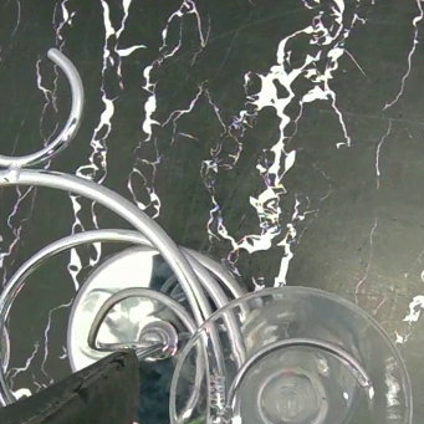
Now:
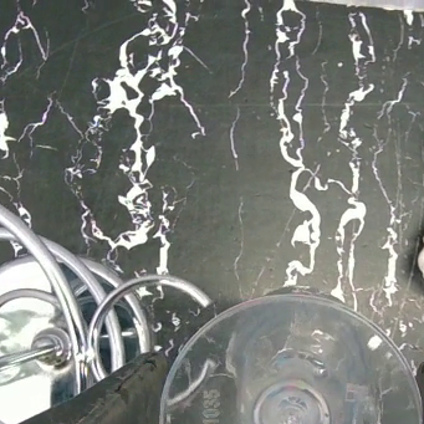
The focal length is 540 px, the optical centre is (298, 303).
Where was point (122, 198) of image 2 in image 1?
[253, 199]
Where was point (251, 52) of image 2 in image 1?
[415, 64]
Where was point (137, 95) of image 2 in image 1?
[288, 94]
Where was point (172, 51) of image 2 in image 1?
[332, 53]
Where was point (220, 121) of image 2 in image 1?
[369, 133]
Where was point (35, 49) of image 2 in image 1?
[195, 34]
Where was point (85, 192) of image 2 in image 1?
[217, 187]
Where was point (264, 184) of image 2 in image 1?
[402, 208]
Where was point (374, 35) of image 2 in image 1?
out of view
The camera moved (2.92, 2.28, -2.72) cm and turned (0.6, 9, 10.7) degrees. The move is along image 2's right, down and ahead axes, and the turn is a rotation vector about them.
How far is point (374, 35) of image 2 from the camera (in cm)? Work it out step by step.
Match in image 1: out of view, so can't triangulate
Estimated depth ≈ 46.0 cm
